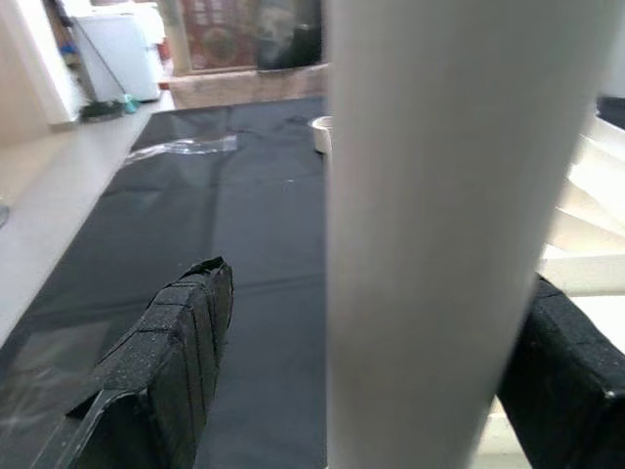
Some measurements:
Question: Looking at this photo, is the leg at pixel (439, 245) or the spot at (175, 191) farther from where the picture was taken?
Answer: The spot at (175, 191)

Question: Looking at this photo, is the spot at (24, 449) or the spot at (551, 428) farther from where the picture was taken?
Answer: The spot at (24, 449)

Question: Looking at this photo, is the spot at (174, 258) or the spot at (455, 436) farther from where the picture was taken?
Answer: The spot at (174, 258)

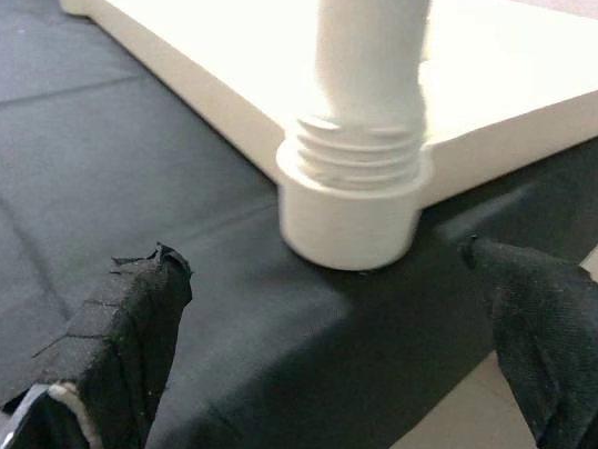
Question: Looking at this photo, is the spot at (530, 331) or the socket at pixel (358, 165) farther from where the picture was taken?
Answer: The socket at pixel (358, 165)

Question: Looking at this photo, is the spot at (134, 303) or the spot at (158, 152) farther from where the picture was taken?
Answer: The spot at (158, 152)

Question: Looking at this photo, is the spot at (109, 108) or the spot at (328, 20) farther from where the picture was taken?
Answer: The spot at (109, 108)

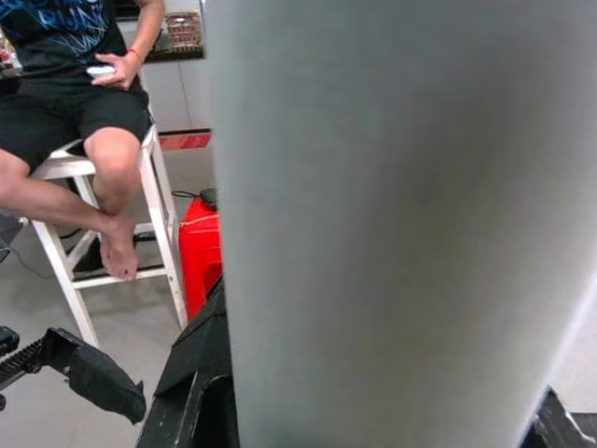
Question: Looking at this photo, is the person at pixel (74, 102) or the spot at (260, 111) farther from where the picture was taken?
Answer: The person at pixel (74, 102)

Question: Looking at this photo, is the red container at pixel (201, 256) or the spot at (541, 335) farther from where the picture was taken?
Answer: The red container at pixel (201, 256)

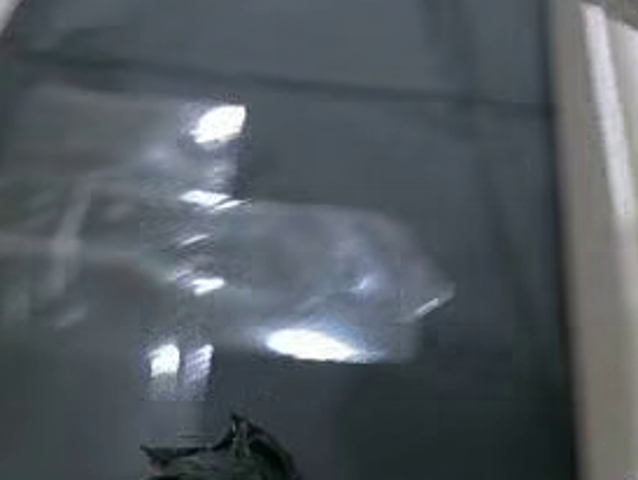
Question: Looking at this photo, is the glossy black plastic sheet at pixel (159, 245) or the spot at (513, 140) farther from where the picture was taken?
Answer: The spot at (513, 140)

